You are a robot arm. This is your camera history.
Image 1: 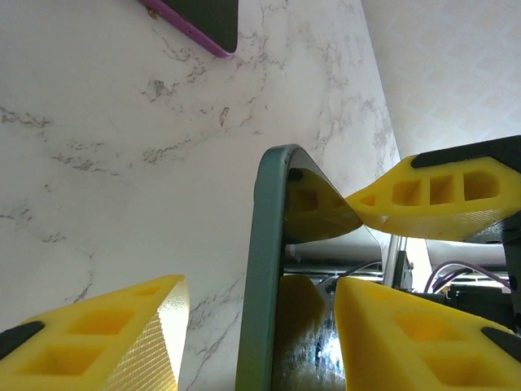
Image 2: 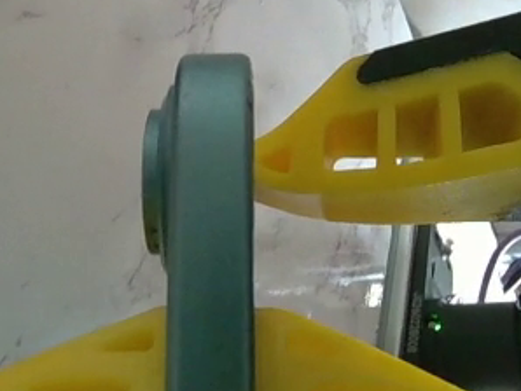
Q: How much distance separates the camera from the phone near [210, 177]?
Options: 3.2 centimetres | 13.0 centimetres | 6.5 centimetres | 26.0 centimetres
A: 6.5 centimetres
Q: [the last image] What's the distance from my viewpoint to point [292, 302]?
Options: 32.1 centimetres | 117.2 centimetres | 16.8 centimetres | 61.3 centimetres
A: 32.1 centimetres
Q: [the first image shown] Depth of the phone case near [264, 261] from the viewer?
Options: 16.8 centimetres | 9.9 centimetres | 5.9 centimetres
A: 5.9 centimetres
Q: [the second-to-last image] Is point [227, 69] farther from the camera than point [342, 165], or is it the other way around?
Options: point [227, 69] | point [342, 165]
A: point [342, 165]
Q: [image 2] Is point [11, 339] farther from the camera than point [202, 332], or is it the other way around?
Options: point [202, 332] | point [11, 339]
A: point [11, 339]
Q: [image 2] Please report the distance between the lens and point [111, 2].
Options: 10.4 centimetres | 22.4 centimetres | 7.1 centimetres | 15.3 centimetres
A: 22.4 centimetres
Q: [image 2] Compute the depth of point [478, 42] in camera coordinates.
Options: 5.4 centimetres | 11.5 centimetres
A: 11.5 centimetres
